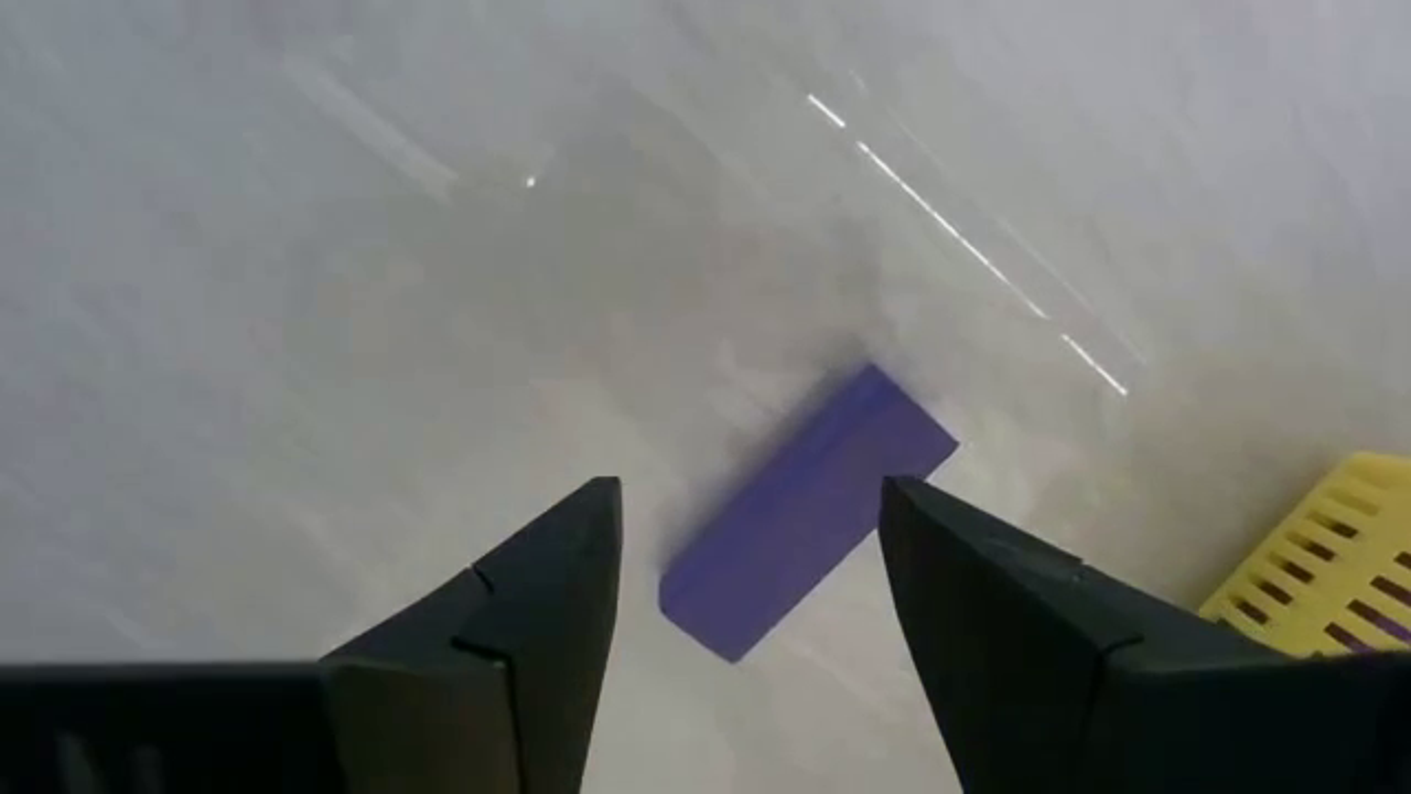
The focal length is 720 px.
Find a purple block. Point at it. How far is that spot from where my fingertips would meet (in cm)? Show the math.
Where the fingertips would meet: at (771, 512), depth ≈ 10.9 cm
Purple block: at (808, 510), depth ≈ 16.1 cm
Forward = object depth − fingertip depth = 16.1 − 10.9 = 5.2 cm
Right of the fingertips ≈ 1.3 cm
Down from the fingertips ≈ 0.9 cm
Total distance = √(forward² + right² + down²) = √(5.2² + 1.3² + 0.9²) = 5.4 cm
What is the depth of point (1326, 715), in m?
0.041
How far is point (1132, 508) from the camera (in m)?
0.184
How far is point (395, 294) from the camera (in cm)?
15.8
